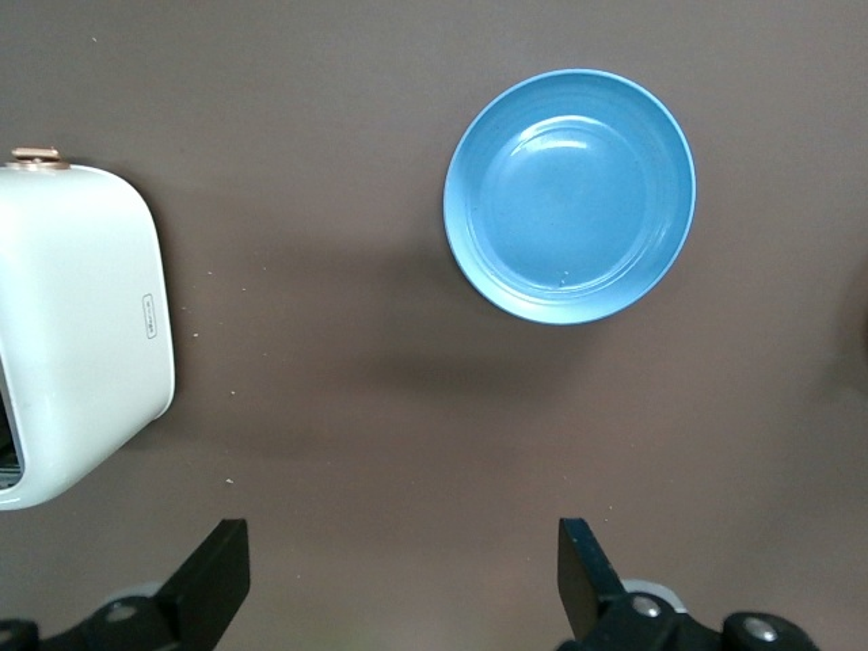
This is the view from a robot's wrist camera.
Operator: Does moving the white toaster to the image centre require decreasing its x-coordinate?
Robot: no
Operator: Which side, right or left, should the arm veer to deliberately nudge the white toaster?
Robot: left
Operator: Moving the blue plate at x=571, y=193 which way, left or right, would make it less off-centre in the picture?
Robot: left
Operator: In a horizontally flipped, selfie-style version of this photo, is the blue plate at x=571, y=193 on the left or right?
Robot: left
